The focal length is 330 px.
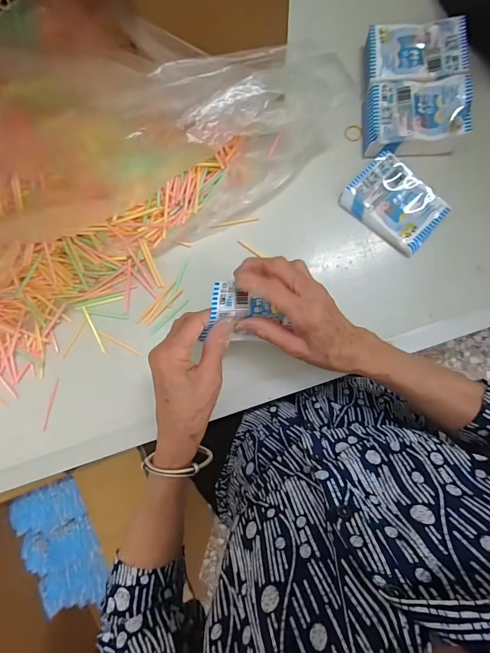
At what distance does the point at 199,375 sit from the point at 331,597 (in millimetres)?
178

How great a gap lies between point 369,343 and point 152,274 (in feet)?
0.859

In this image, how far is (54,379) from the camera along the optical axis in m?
0.412

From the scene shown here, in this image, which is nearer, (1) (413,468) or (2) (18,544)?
(1) (413,468)

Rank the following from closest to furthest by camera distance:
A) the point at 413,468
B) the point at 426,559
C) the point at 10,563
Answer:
the point at 426,559 → the point at 413,468 → the point at 10,563

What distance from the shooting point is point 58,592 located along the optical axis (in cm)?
66.3

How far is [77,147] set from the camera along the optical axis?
0.350m

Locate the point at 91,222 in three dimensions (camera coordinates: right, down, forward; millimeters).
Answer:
(-178, -120, 385)

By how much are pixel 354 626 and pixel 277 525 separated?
0.107 metres

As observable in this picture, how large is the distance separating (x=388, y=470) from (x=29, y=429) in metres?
0.406

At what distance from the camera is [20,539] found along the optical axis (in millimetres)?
664

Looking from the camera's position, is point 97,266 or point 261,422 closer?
point 97,266

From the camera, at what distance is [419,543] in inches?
8.52

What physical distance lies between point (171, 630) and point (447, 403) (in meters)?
0.311

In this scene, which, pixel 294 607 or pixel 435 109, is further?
pixel 435 109

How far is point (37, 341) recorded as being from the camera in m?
0.411

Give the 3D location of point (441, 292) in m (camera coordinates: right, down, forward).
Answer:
(0.368, -0.065, 0.624)

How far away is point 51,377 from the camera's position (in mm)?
412

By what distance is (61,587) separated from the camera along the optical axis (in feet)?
2.181

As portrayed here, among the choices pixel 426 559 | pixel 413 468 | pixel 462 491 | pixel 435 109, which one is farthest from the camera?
pixel 435 109

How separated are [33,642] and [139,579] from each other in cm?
53.1

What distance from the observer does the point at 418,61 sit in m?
0.381

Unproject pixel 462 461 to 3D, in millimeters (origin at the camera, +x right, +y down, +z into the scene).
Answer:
(179, 111, 274)
